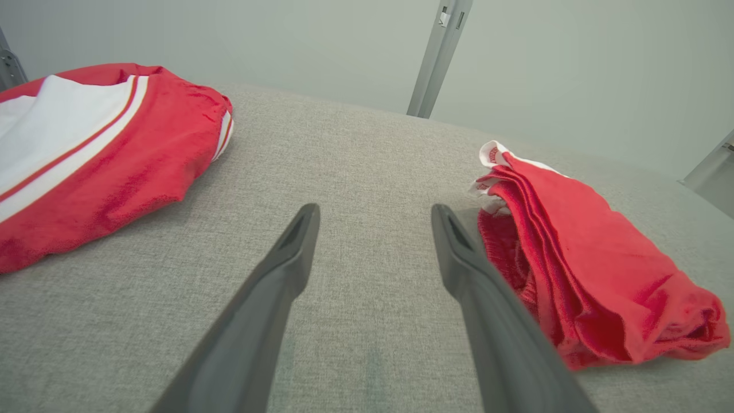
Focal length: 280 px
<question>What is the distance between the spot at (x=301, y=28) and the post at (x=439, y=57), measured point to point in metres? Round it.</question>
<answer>Best guess: 0.32 meters.</answer>
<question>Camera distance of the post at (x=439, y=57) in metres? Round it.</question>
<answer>Its depth is about 0.66 meters.</answer>
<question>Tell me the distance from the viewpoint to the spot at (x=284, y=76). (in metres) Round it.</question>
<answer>0.67 meters.</answer>
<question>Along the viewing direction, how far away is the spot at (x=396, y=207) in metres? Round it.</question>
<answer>About 0.24 meters.</answer>
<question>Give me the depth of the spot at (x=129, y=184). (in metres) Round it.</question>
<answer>0.16 meters from the camera.</answer>
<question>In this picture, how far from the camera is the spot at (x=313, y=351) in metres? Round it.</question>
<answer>The camera is 0.15 meters from the spot at (x=313, y=351).</answer>
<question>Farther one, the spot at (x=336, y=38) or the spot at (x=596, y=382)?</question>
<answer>The spot at (x=336, y=38) is farther.</answer>
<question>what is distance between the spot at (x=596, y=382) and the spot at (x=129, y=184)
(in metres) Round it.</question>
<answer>My estimate is 0.31 meters.</answer>
